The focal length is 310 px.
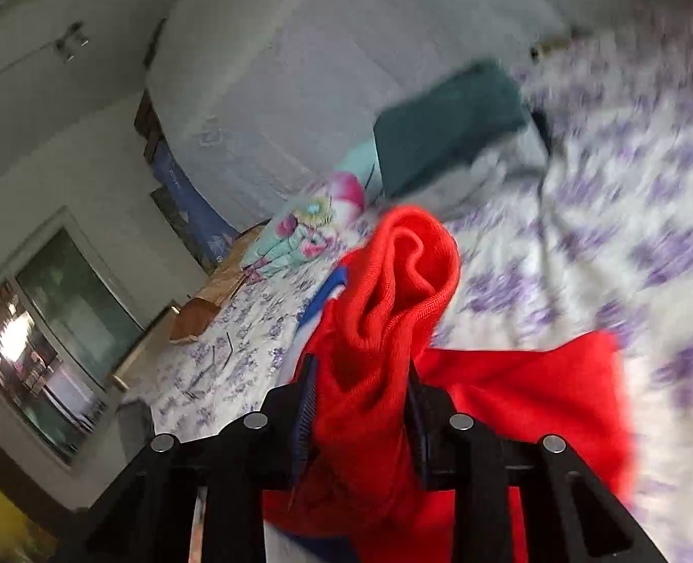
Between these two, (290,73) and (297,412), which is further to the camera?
(290,73)

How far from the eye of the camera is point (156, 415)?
1.825 feet

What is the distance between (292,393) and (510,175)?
1.213 feet

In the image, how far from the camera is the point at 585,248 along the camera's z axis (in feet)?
0.665

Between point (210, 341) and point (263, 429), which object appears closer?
point (263, 429)

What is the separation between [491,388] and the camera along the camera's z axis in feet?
0.500

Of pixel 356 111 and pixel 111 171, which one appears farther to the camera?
pixel 111 171

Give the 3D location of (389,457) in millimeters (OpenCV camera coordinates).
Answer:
(14, 61, 96)

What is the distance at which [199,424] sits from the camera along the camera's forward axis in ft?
1.300

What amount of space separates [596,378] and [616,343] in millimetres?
42

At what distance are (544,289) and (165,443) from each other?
25.0cm

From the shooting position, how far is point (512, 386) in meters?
0.145

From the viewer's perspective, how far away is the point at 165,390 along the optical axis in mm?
657

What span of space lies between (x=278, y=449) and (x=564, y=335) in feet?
0.615

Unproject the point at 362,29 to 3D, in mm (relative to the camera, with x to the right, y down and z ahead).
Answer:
(35, -661, 629)

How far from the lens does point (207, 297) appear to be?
916mm

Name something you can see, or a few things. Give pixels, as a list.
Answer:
- window (51,334)

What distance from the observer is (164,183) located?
165.7 cm
